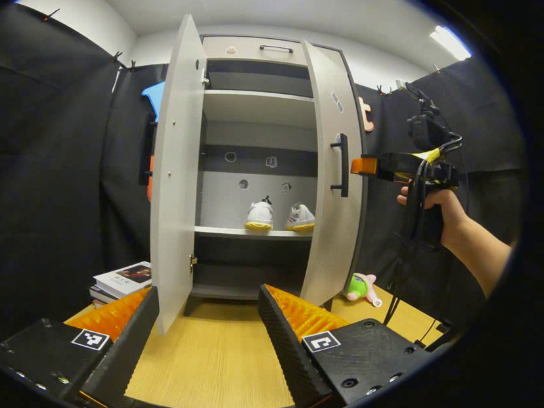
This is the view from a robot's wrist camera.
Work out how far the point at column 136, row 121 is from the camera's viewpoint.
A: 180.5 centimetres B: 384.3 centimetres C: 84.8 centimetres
C
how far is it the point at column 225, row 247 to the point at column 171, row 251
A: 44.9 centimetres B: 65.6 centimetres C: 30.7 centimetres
A
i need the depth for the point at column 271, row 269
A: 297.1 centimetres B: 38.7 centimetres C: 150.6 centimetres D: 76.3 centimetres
D
